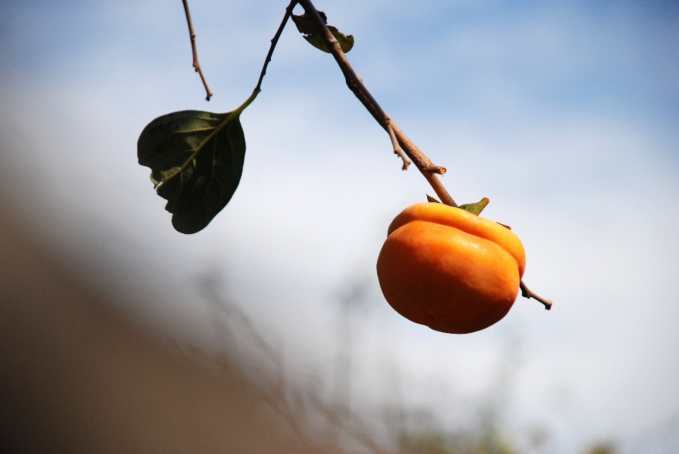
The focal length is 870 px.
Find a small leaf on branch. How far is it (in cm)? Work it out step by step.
Position in the image: (316, 34)
Edge pixels: (292, 19), (352, 47)
Span in the image = √((352 - 292)² + (47 - 19)²) = 66 px
Real span ≈ 3.6 cm
Distance = focal length × real span / span in the image = 870 × 3.6 / 66 = 47.5 cm
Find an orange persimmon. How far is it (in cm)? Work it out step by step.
Position in the image: (449, 268)
Edge pixels: (381, 251), (518, 286)
Span in the image = √((518 - 381)² + (286 - 251)²) = 141 px
Real span ≈ 6.4 cm
Distance = focal length × real span / span in the image = 870 × 6.4 / 141 = 39.5 cm
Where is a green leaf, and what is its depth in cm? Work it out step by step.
Position in the image: (194, 162)
Edge pixels: (184, 233), (202, 111)
Span in the image = √((202 - 184)² + (233 - 111)²) = 123 px
Real span ≈ 6.4 cm
Distance = focal length × real span / span in the image = 870 × 6.4 / 123 = 45.3 cm
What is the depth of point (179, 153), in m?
0.447
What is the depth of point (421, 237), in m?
0.389
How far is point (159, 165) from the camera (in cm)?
44.1
